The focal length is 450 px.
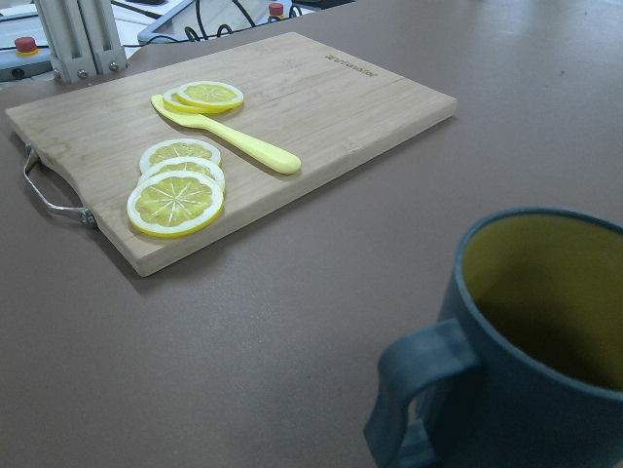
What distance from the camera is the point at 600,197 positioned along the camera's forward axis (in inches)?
13.59

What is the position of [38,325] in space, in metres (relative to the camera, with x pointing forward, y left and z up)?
(0.240, 0.146, -0.047)

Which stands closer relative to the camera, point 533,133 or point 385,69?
point 533,133

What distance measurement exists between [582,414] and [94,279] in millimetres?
248

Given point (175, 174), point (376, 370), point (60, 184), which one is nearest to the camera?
point (376, 370)

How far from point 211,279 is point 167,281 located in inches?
1.00

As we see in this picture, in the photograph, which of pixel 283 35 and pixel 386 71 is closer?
pixel 386 71

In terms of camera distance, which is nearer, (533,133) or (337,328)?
(337,328)

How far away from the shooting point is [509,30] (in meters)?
0.632

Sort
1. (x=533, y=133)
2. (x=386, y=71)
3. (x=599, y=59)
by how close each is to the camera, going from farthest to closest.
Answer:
1. (x=599, y=59)
2. (x=386, y=71)
3. (x=533, y=133)

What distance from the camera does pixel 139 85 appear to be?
424mm

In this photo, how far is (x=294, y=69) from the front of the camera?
464 millimetres

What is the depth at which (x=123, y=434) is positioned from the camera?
0.199 metres

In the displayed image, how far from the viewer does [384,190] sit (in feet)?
1.121

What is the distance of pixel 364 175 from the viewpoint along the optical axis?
13.97 inches

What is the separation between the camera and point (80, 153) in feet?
1.100

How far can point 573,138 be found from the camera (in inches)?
16.18

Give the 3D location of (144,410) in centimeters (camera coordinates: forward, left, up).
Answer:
(20.7, 7.7, -8.0)

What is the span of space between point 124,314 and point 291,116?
219 mm

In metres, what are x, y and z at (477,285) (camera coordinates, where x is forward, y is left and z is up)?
(0.186, -0.068, -0.020)

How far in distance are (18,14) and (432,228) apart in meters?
0.910

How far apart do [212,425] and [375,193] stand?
0.200 meters

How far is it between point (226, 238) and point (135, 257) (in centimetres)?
6.0
